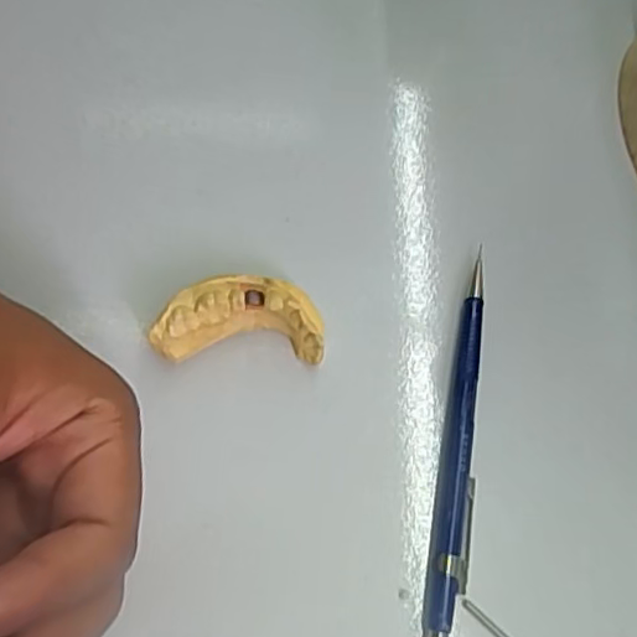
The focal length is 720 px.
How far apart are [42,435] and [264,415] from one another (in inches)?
3.43

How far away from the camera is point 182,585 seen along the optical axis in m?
0.23

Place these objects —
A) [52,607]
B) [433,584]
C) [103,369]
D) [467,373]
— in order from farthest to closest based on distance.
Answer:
[467,373] > [433,584] > [103,369] > [52,607]

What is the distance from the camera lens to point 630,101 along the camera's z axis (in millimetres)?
157

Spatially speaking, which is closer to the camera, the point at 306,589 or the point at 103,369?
the point at 103,369

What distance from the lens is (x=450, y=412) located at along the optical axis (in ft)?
0.82

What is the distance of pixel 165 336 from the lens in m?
0.24

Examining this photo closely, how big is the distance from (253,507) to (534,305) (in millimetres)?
202

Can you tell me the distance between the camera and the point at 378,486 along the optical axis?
244 millimetres

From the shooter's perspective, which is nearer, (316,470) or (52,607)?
(52,607)

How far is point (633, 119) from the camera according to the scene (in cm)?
15.6

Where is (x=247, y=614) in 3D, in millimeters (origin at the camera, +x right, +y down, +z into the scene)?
(-23, 95, 232)

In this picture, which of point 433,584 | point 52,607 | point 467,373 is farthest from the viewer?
point 467,373

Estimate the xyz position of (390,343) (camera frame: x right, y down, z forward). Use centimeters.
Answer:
(2.6, 0.9, 26.2)

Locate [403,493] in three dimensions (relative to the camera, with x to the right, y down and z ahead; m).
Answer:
(0.029, 0.059, 0.243)

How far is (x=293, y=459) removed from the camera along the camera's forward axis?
0.25 m

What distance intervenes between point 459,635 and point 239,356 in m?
0.12

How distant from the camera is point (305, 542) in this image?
9.41 inches

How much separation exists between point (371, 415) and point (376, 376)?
1.5cm

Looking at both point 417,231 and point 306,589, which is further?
point 417,231

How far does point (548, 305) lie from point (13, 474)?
0.869 ft

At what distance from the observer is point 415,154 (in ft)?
0.95
